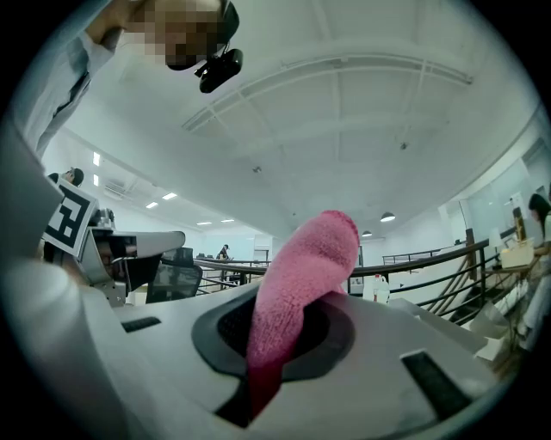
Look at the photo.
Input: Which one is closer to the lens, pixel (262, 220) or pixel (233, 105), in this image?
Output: pixel (233, 105)
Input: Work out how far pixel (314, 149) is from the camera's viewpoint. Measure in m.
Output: 2.80
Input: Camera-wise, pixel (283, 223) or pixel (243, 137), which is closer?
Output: pixel (243, 137)
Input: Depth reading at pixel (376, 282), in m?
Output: 0.69
